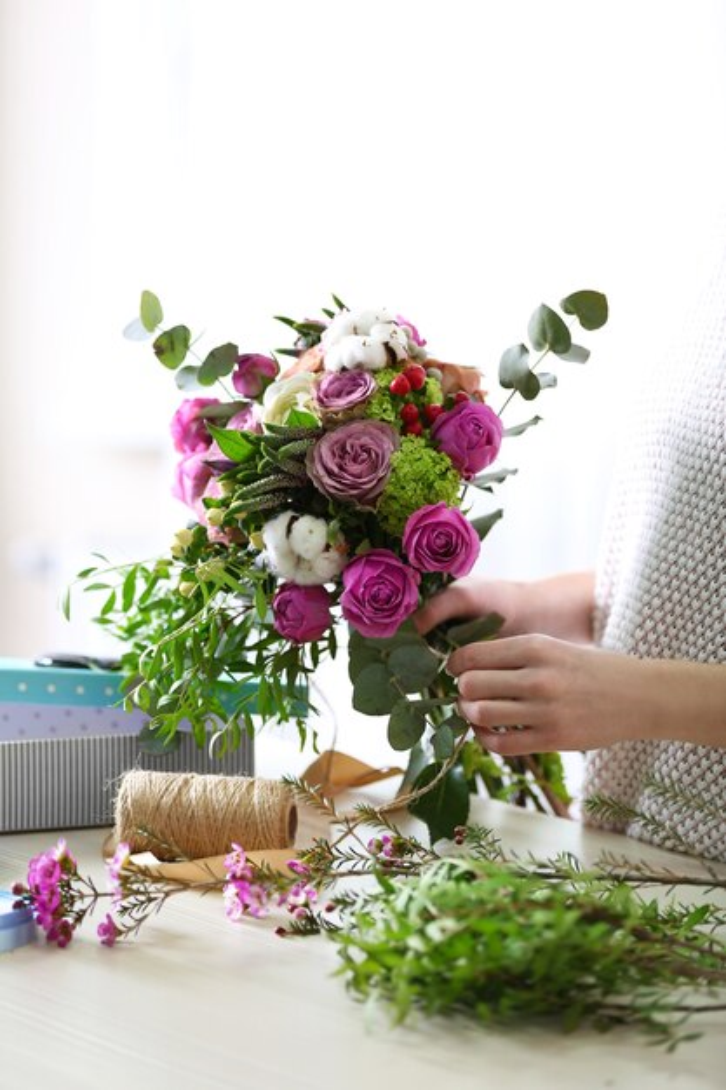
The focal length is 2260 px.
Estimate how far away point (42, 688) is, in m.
1.497
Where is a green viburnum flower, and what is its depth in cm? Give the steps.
Location: (416, 483)
Endpoints: (383, 528), (439, 451)
Apparent size = sqrt((439 - 383)^2 + (528 - 451)^2) = 95 px
True size ≈ 5.7 cm
Distance = focal length * true size / apparent size = 2260 * 5.7 / 95 = 135.6 cm
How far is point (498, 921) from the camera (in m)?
1.049
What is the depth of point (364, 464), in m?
1.336
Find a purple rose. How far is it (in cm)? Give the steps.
Location: (378, 592)
Endpoints: (371, 634), (387, 549)
Apparent size = sqrt((387 - 371)^2 + (634 - 549)^2) = 86 px
True size ≈ 5.2 cm
Distance = focal length * true size / apparent size = 2260 * 5.2 / 86 = 136.7 cm
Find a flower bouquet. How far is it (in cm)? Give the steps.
Location: (331, 537)
Endpoints: (300, 730), (363, 312)
Apparent size = sqrt((363 - 300)^2 + (730 - 312)^2) = 423 px
True size ≈ 26.1 cm
Distance = focal length * true size / apparent size = 2260 * 26.1 / 423 = 139.4 cm
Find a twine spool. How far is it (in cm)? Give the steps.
Location: (202, 814)
Endpoints: (115, 812), (296, 815)
Apparent size = sqrt((296 - 115)^2 + (815 - 812)^2) = 181 px
True size ≈ 10.9 cm
Distance = focal length * true size / apparent size = 2260 * 10.9 / 181 = 136.1 cm
